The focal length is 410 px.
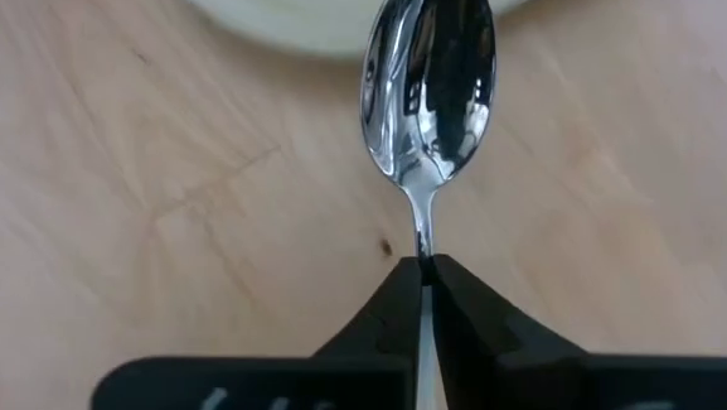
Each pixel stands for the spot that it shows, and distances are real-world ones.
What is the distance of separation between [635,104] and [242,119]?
120mm

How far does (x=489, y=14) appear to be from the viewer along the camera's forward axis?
10.2cm

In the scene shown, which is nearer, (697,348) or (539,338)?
(539,338)

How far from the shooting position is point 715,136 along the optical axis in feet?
0.41

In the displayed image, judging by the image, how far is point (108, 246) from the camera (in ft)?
0.39

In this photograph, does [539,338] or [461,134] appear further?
[461,134]

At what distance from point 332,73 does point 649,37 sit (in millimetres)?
101

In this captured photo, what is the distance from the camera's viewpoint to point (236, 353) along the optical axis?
0.384ft

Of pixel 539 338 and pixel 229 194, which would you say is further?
pixel 229 194

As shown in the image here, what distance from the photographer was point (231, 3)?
12.0cm

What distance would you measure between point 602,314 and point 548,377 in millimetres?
96

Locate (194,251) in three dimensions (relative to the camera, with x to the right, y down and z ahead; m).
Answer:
(-0.048, 0.013, 0.118)

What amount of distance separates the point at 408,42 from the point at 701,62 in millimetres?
100

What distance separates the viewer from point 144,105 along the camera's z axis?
12.0 cm

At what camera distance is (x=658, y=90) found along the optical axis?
124 mm

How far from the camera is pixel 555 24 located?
124 mm

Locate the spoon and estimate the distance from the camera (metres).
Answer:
(429, 76), 0.102 metres

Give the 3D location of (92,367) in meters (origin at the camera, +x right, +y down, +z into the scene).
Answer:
(-0.075, 0.045, 0.116)
